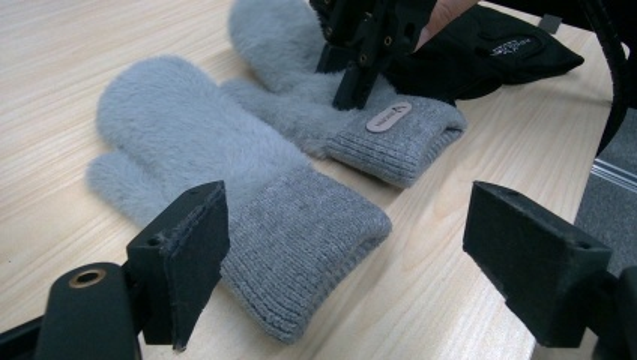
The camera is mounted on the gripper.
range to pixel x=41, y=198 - 0.200 m
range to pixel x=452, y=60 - 0.293 m
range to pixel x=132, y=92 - 0.221 m
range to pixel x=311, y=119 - 0.227 m
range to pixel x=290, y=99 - 0.242 m
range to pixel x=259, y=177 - 0.185 m
